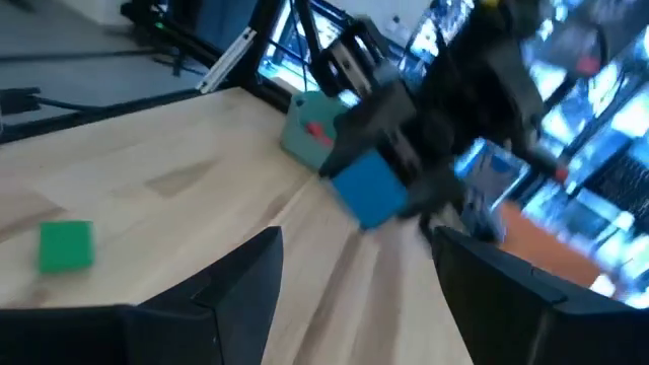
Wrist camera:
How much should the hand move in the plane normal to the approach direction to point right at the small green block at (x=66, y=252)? left by 19.3 centimetres / down by 6.8 centimetres
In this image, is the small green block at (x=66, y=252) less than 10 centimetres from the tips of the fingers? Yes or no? no
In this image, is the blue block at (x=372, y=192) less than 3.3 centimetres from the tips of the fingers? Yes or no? no
